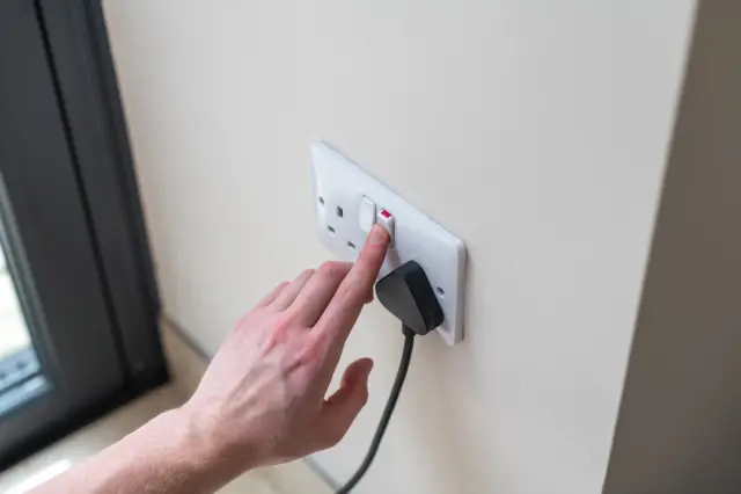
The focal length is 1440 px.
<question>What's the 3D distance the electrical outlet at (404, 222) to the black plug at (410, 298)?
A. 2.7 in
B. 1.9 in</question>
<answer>B.</answer>
